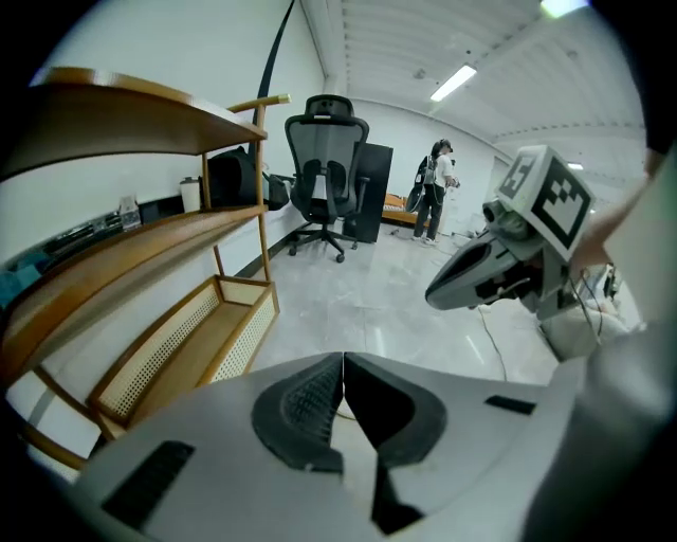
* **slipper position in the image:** Not found.
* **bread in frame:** Nope.
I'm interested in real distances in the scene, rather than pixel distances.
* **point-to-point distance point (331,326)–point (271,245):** 801 millimeters.
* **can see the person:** Yep.
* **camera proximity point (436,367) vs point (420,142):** Point (436,367).
